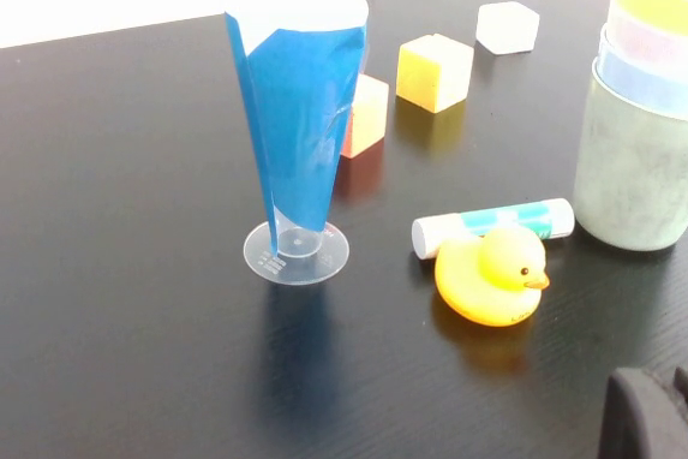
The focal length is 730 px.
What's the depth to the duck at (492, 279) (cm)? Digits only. 30.8
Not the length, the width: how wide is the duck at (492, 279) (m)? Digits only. 0.049
